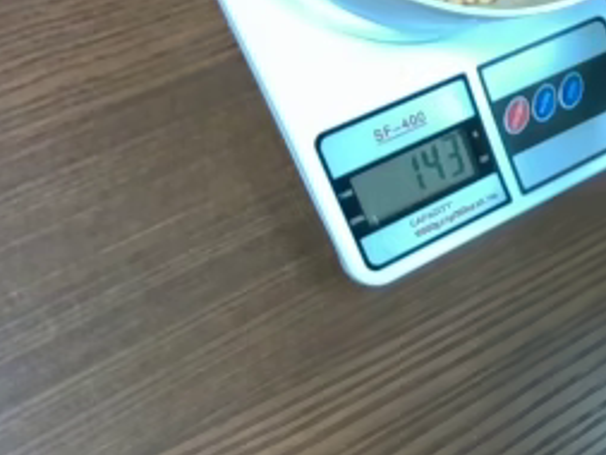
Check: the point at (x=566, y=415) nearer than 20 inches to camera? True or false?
true
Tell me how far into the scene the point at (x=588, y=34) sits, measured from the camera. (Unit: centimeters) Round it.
31
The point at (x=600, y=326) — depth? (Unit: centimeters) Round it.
33
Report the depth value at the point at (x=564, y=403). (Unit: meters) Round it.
0.32
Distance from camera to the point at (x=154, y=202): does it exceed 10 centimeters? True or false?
true
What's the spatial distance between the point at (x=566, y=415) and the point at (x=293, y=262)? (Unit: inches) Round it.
5
